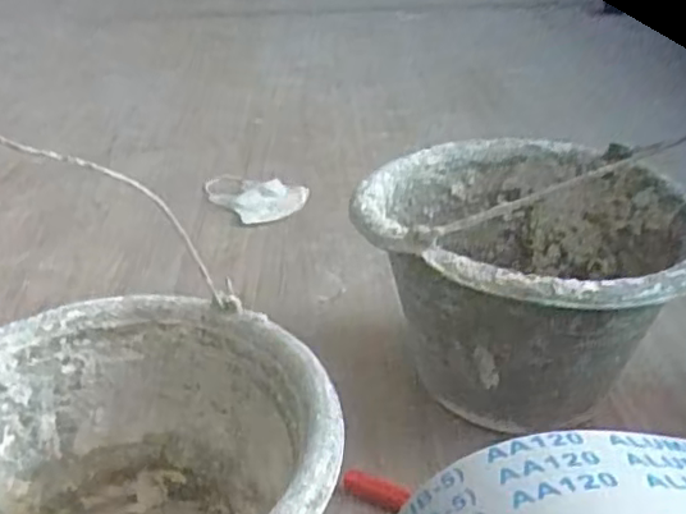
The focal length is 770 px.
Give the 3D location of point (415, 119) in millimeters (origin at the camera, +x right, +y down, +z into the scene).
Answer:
(120, -230, 1298)

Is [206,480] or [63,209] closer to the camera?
[206,480]

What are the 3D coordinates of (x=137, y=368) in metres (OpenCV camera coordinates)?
(-0.136, 0.074, 0.503)

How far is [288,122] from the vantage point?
126.5 centimetres

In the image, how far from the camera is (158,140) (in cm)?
128.1

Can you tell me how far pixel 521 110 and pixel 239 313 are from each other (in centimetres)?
104.7

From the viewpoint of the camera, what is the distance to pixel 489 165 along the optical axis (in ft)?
2.27

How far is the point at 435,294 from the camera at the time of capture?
0.55m

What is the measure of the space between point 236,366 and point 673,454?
9.75 inches

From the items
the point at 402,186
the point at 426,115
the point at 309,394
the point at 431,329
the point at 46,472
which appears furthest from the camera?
the point at 426,115

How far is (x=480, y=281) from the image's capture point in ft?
1.59

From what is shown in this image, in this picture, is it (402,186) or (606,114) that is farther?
(606,114)

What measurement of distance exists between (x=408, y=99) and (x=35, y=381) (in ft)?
3.12

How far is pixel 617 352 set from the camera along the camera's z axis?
542 mm

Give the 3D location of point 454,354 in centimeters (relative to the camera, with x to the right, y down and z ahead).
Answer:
(8.3, 7.2, 57.7)

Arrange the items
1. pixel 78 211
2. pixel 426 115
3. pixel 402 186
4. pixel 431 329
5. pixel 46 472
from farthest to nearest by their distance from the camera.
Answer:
pixel 426 115, pixel 78 211, pixel 402 186, pixel 431 329, pixel 46 472

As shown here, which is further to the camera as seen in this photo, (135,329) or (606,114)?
(606,114)

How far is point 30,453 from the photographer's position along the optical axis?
1.576 feet

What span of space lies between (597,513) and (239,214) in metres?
0.71

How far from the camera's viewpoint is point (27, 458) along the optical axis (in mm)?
480

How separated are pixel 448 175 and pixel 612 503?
1.272 feet

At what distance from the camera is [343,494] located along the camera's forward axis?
53.5 cm

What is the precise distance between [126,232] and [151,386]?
0.52 metres
